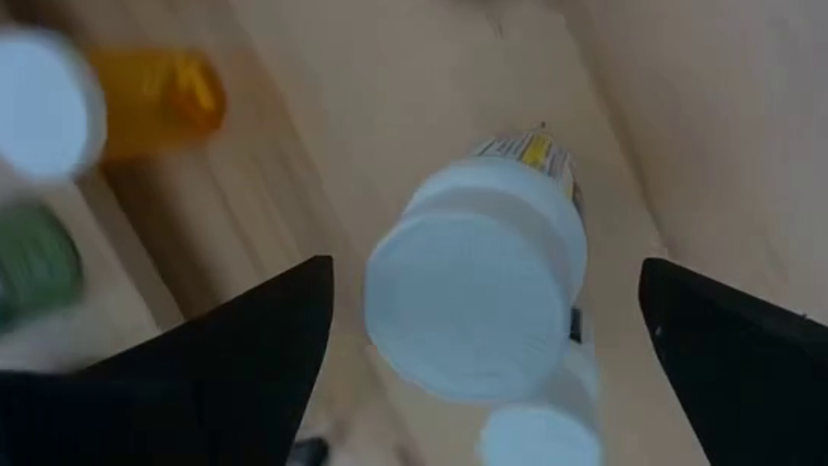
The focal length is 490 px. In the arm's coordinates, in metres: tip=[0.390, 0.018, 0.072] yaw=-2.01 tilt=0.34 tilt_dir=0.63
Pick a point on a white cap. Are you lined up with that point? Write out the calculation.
White cap: pixel (34, 85)
Spot straight below the gripper: (498, 284)
Error right in the image ≈ -0.141 m
Error up in the image ≈ 0.046 m
Image right, in the arm's axes = (cos(yaw), sin(yaw)) = (cos(-2.01), sin(-2.01)) = (-0.425, -0.905)
Image up, in the arm's axes = (-sin(yaw), cos(yaw)) = (0.905, -0.425)
Move = error right × image right + error up × image up = -0.141 × (-0.425, -0.905) + 0.046 × (0.905, -0.425) = (0.102, 0.108) m
Target = tip + move = (0.390, 0.018) + (0.102, 0.108) = (0.492, 0.126) m
Distance to move = √(0.102² + 0.108²) = 0.149 m
Lined up (within 0.02 m)? 0.149 ≥ 0.02, so no
